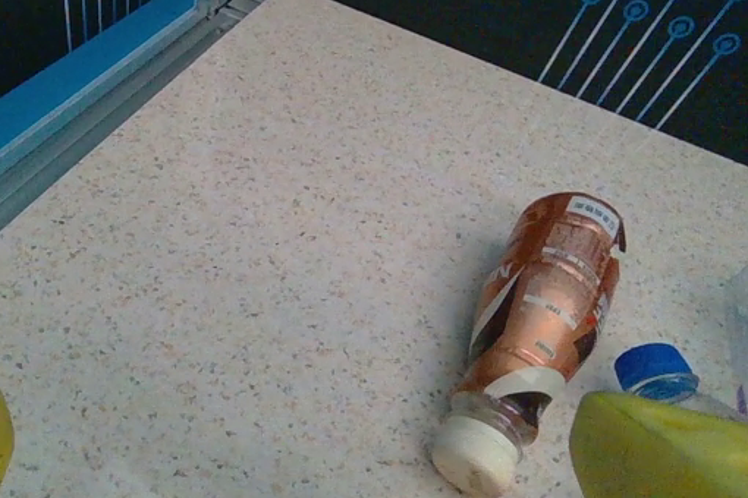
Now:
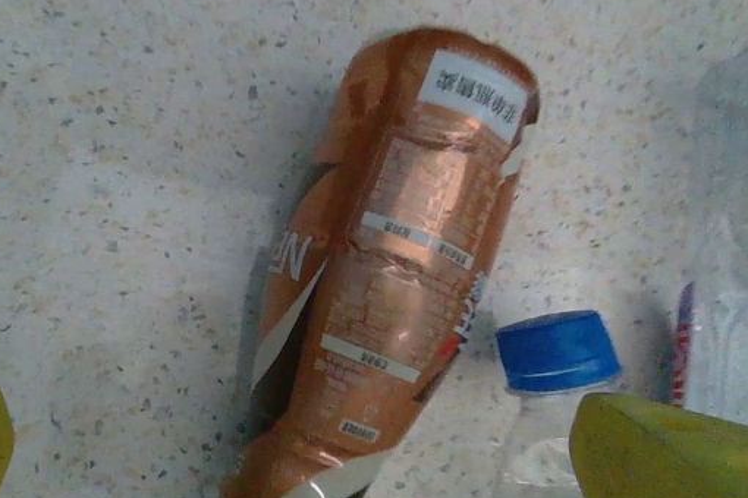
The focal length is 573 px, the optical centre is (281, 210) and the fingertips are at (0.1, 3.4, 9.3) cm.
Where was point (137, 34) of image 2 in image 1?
[399, 197]
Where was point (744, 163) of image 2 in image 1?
out of view
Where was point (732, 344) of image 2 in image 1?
out of view
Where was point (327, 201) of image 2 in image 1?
[519, 250]
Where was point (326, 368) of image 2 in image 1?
[526, 310]
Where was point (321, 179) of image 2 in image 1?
[513, 246]
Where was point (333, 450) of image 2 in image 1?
[530, 357]
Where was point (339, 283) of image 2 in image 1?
[532, 273]
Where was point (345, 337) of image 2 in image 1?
[537, 295]
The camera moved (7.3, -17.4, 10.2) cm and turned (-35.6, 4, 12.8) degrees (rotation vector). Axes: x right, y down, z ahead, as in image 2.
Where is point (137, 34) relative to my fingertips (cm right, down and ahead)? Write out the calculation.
Match in image 1: (399, 197)
Lens distortion: small
Without the rotation = (399, 197) rotated by (35.6, -4, -12.8) degrees = (327, -245)
Parallax in y = -245 - 34 = -279 px
Pixels from centre = -245 - 210 = -455 px
Depth = (focal length * move down - pixels from centre * move ahead) / parallax = (573 * (-17.4) - (-455) * 10.2) / (-279) = (-9970.2 - (-4641)) / (-279) = -5329.2 / (-279) = 19.1 cm
Right of the camera = (x - centre x) * depth / focal length = (137 - 281) * 19.1 / 573 = -4.8 cm
Down from the camera = (y - centre y) * depth / focal length = (34 - 210) * 19.1 / 573 = -5.9 cm
Offset = (right, down, depth) - fingertips = (-4.8, -5.9, 19.1) - (0.1, 3.4, 9.3) = (-4.9, -9.3, 9.8) cm
Between the fingers? no
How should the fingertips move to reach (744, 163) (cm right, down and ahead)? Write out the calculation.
Match in image 1: out of view, so can't triangulate
Estimated depth ~ 18.4 cm
Right of the camera ~ 15.1 cm
Down from the camera ~ -1.5 cm
Offset = (right, down, depth) - fingertips = (15.1, -1.5, 18.4) - (0.1, 3.4, 9.3) = (15.0, -4.9, 9.1) cm
Between the fingers? no
